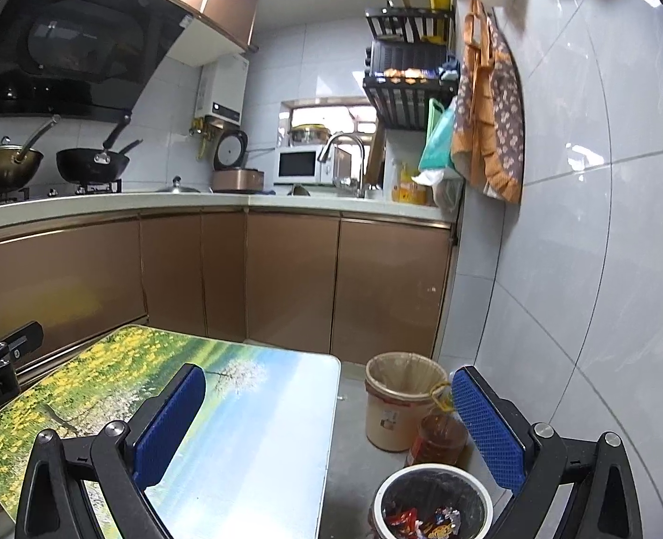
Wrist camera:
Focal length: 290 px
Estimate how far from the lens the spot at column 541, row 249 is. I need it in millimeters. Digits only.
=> 508
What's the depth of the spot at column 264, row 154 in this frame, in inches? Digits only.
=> 71.2
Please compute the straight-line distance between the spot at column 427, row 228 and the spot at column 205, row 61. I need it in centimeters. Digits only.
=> 157.3
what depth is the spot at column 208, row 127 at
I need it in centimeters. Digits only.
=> 153.7
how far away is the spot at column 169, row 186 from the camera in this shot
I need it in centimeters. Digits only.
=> 131.4
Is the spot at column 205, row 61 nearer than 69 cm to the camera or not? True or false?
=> False
